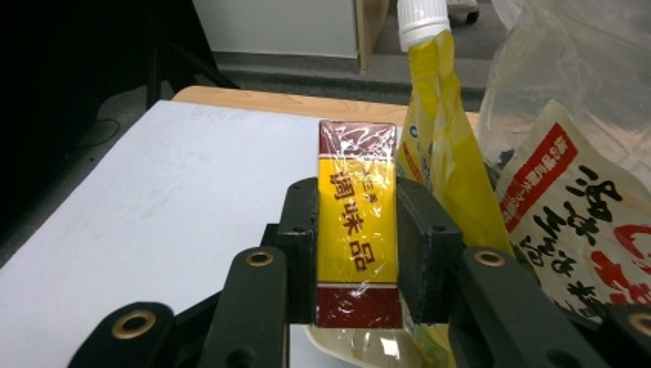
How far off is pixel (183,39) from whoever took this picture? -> approximately 130.4 centimeters
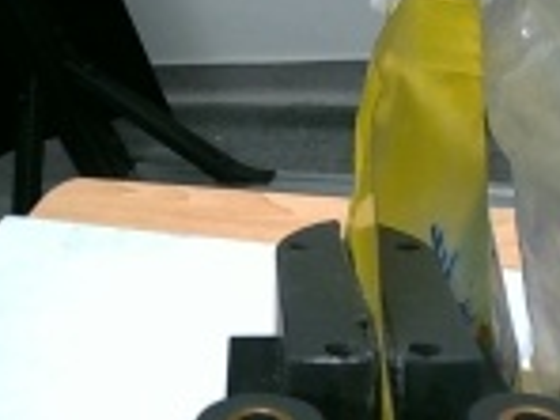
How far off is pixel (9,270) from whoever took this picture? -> approximately 54.3 centimeters
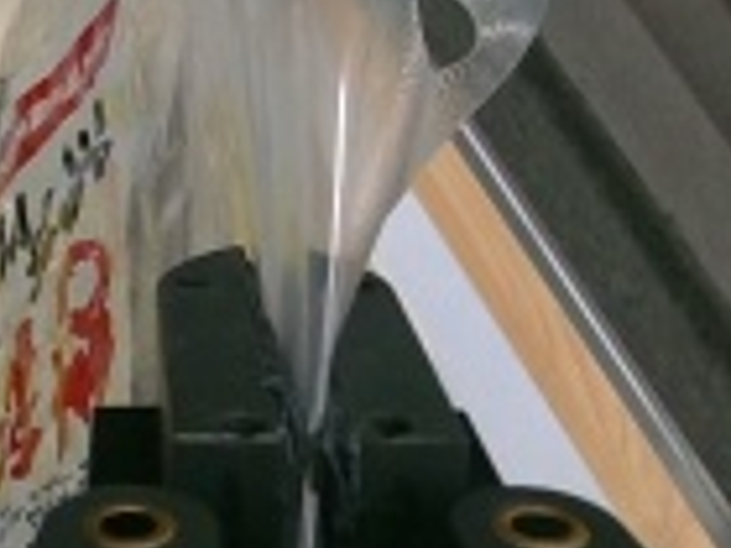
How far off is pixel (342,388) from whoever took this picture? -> approximately 8.8 centimeters
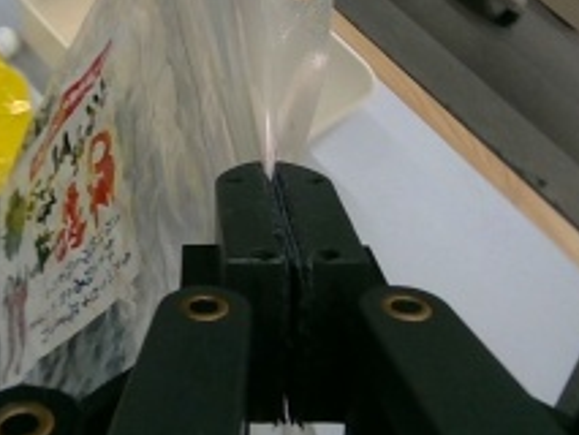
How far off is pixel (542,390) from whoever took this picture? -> approximately 44.6 centimeters
